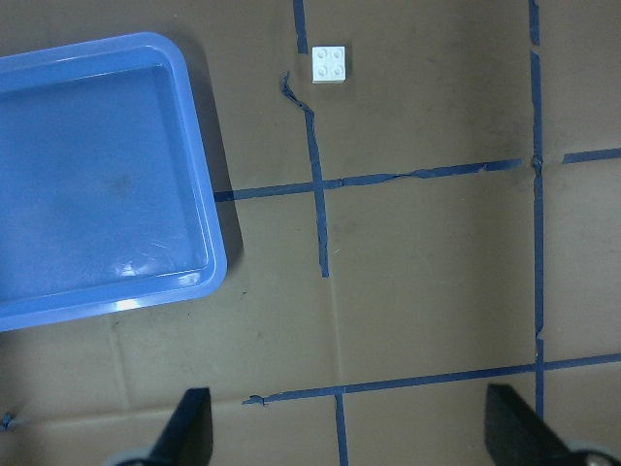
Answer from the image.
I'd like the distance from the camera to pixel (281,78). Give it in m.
0.461m
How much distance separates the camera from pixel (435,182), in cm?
48.4cm
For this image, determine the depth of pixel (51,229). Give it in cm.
48.3cm
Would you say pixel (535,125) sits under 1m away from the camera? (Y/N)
Y
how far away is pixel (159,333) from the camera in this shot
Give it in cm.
50.9cm
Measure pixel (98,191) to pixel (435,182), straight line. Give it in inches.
14.1in
